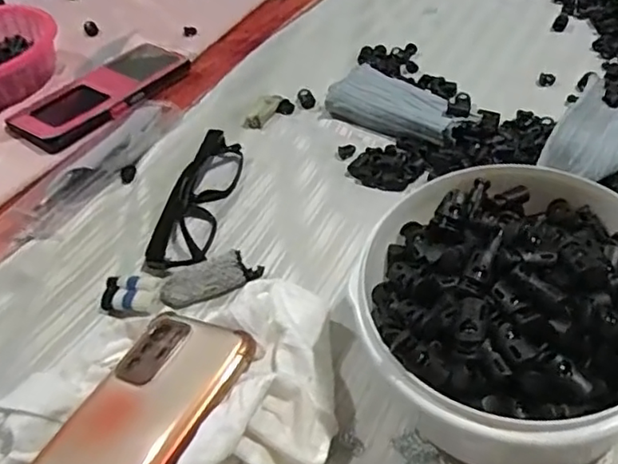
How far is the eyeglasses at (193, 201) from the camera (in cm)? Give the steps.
Edge pixels: (221, 129), (161, 272)
Actual size: about 11.6 cm
Apparent size = sqrt((221 - 161)^2 + (272 - 129)^2) = 155 px
Focal length: about 590 px
Depth = focal length * actual size / apparent size = 590 * 11.6 / 155 = 44.2 cm
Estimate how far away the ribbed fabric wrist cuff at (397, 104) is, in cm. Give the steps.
Edge pixels: (332, 84), (451, 127)
Actual size: about 10.9 cm
Apparent size = sqrt((451 - 332)^2 + (127 - 84)^2) = 127 px
Depth = focal length * actual size / apparent size = 590 * 10.9 / 127 = 50.6 cm
